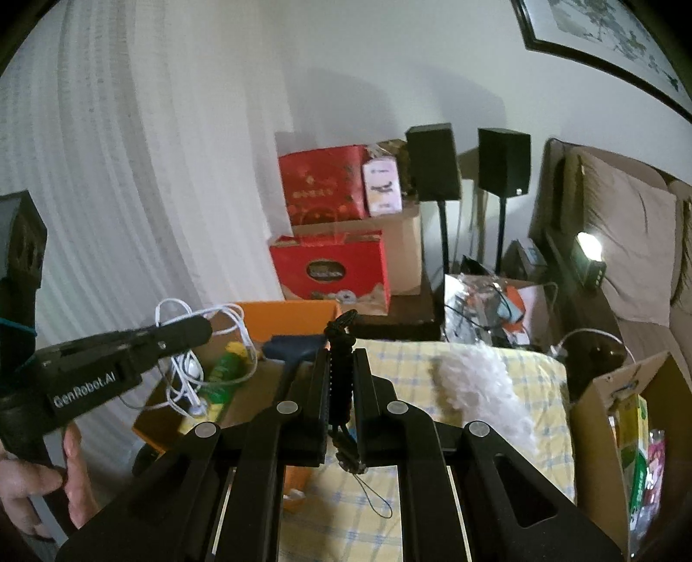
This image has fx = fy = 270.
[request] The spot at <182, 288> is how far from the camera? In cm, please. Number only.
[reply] 47.9
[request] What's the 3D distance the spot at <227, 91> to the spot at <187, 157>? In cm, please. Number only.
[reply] 24.1
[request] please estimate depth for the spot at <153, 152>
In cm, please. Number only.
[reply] 32.8
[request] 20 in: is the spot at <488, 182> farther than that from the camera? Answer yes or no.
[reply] yes
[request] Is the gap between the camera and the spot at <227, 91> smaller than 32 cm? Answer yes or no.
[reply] no
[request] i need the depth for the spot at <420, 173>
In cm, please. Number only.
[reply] 70.6
